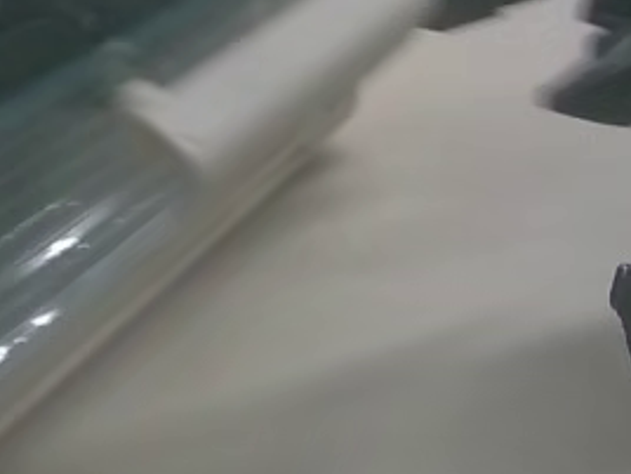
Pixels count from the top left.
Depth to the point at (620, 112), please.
Somewhere near 27.2 cm.
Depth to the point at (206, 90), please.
Somewhere near 24.6 cm.
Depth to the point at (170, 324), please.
Somewhere near 36.3 cm.
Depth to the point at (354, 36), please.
Somewhere near 28.5 cm.
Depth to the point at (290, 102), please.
Somewhere near 25.4 cm.
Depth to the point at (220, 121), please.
Somewhere near 23.7 cm.
